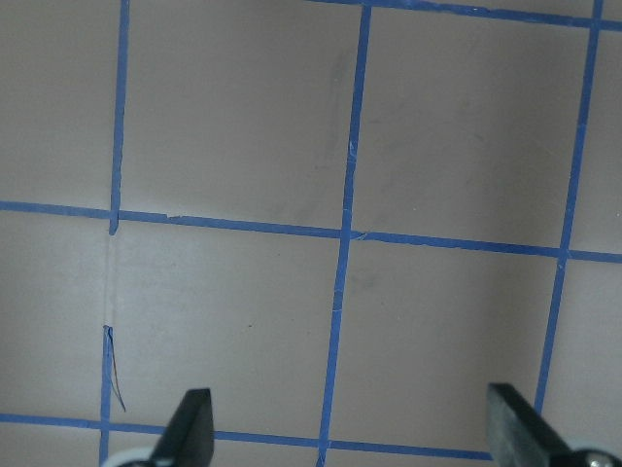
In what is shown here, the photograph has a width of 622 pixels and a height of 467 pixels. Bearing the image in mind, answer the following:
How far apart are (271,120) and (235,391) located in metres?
0.300

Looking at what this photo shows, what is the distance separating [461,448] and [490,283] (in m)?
0.195

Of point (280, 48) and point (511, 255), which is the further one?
point (511, 255)

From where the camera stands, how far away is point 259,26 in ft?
1.499

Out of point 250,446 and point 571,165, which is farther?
point 250,446

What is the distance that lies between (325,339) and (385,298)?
8.1 centimetres

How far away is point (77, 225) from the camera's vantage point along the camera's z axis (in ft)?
1.570

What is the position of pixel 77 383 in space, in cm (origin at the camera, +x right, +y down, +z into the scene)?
(-26.1, 16.5, 50.0)

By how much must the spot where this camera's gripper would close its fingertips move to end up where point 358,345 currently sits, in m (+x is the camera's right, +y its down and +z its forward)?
(0.039, 0.065, 0.341)

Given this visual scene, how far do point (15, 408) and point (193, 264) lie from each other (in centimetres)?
26.2

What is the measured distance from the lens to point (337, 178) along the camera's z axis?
18.82 inches

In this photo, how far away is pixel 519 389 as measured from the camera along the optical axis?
0.512 meters

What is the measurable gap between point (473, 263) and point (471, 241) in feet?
0.079

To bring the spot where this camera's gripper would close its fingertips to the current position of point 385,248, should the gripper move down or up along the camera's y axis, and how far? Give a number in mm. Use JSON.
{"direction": "up", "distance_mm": 43}

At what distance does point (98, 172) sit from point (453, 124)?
0.375 m

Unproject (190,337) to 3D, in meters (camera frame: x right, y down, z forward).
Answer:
(-0.133, 0.112, 0.497)

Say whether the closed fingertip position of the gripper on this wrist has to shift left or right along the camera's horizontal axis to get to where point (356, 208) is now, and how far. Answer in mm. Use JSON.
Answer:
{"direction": "right", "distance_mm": 35}

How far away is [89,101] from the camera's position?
1.519 ft

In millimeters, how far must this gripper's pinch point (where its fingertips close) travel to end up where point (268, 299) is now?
338

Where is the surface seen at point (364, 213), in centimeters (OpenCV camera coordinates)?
(5.7, -2.3, 48.3)

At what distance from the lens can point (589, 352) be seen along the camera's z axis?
1.665ft

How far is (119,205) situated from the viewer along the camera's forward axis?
477mm

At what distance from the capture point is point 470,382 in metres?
0.510

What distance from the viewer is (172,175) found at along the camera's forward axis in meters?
0.474

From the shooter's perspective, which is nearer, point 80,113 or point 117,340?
point 80,113
